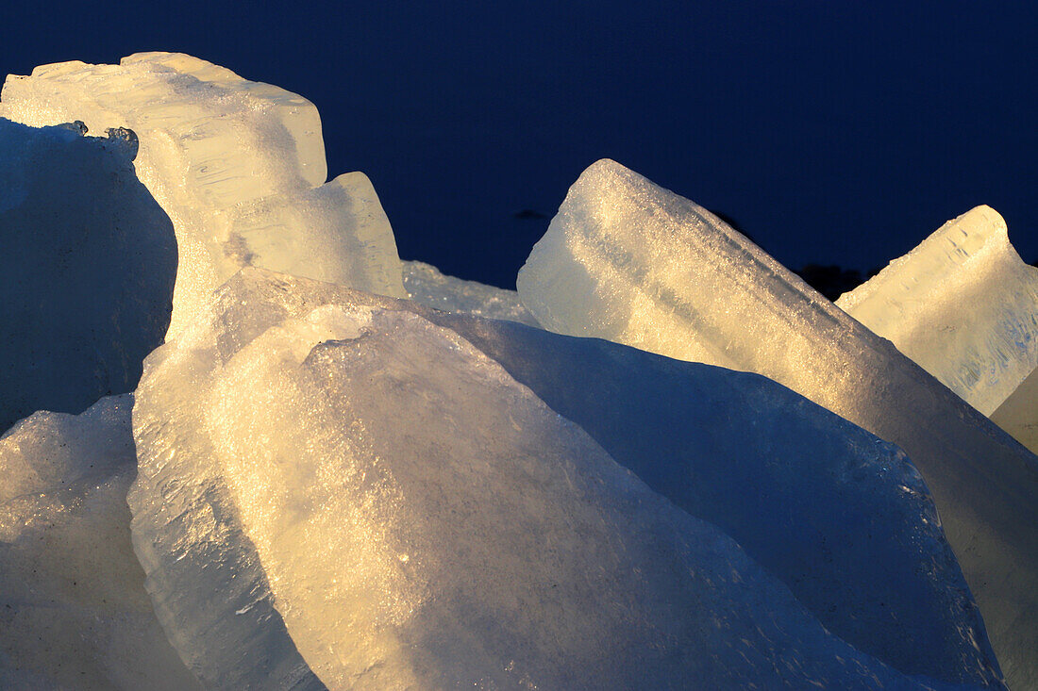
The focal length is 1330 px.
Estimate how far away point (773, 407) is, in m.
1.480
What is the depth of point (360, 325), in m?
1.433
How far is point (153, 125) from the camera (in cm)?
196.1
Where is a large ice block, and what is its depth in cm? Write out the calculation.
Location: (504, 518)
Edges: (142, 450), (971, 605)
Span in pixels = √((971 - 142)² + (605 - 450)²) = 843 px
Physical span ≈ 85.0 cm
Distance from the camera = focal length × physical span / span in pixels = 1330 × 85.0 / 843 = 134.1 cm
